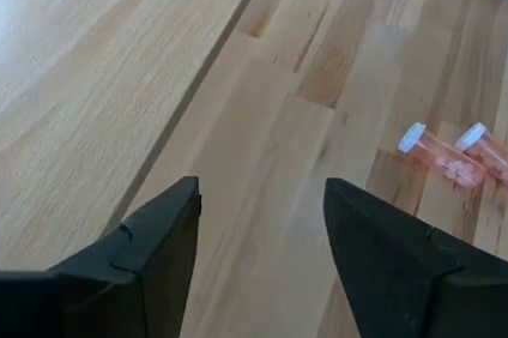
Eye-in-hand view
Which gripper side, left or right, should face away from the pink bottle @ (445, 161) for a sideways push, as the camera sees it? Left
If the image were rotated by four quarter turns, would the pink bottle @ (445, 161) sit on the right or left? Right
